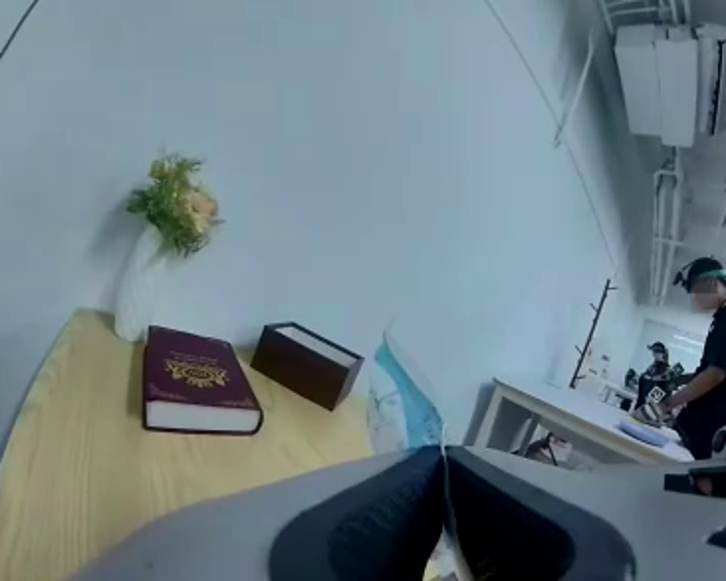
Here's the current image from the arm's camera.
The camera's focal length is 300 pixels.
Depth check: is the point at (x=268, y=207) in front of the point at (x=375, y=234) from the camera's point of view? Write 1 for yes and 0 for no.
1

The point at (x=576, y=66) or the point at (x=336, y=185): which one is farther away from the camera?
The point at (x=576, y=66)

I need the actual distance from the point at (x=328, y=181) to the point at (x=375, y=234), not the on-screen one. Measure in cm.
19.5 centimetres

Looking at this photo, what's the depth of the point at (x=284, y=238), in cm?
68.9 centimetres

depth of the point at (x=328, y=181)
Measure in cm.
70.9 centimetres

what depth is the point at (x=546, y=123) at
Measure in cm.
116.7 centimetres

